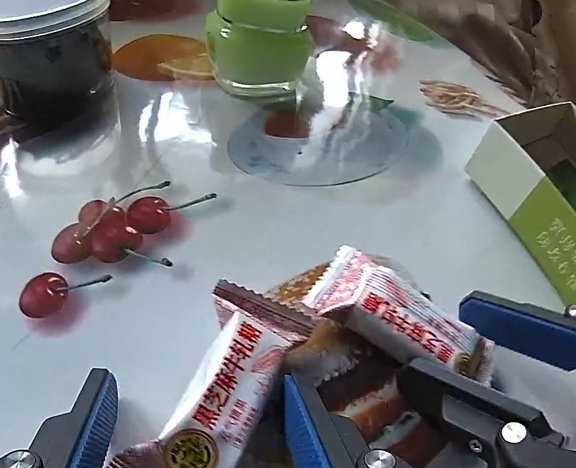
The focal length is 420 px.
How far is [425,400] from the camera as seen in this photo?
12.5 centimetres

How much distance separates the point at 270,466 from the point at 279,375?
2.9 centimetres

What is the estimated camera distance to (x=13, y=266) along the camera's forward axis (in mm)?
131

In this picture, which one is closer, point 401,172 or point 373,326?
point 373,326

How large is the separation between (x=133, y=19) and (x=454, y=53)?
0.273m

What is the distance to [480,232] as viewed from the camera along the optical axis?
19.6cm

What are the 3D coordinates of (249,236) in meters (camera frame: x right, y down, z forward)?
(-0.015, 0.001, 0.162)

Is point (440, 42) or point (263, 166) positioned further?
point (440, 42)

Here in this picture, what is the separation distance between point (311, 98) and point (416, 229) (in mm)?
99

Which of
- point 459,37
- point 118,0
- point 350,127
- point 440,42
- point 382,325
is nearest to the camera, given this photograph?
point 382,325

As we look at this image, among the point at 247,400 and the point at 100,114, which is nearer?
the point at 247,400

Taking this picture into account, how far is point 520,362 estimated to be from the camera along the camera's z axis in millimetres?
155

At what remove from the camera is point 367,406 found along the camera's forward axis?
13.0 cm

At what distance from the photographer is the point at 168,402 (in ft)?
0.381

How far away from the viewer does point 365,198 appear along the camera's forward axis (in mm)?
190

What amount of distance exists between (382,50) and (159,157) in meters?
0.212

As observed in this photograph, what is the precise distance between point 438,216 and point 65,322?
0.552ft

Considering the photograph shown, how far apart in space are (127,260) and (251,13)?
0.432 feet

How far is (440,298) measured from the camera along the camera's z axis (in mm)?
165

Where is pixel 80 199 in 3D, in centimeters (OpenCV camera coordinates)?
(-8.3, -1.5, 15.6)

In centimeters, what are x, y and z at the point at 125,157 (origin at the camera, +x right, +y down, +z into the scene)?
(-7.1, -3.6, 17.6)

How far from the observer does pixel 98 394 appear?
0.305ft

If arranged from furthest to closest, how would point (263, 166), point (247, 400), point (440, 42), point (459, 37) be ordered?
point (459, 37) > point (440, 42) > point (263, 166) > point (247, 400)
